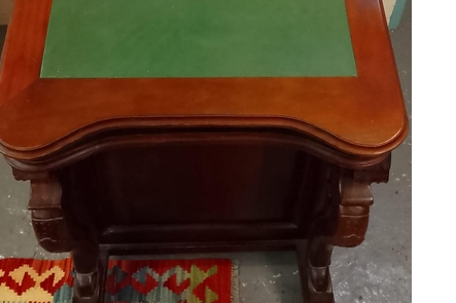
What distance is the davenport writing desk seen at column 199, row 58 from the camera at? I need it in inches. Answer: Roughly 45.9 inches.
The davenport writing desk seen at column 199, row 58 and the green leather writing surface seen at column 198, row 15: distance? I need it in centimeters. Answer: I'd say 7.8 centimeters.
